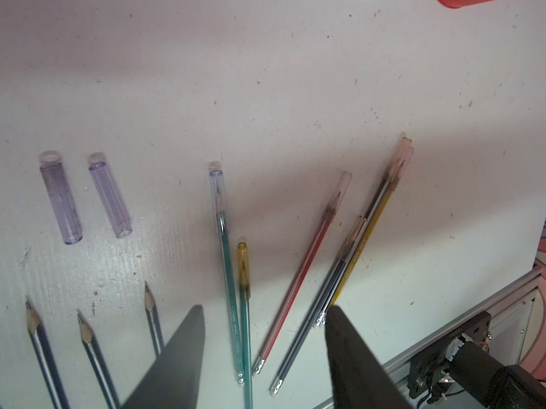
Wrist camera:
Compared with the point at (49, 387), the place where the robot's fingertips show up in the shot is higher.
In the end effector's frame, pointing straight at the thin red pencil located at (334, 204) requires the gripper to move down.
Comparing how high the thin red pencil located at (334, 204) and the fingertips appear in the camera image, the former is higher.
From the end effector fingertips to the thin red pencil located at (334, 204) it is 18.3 centimetres.
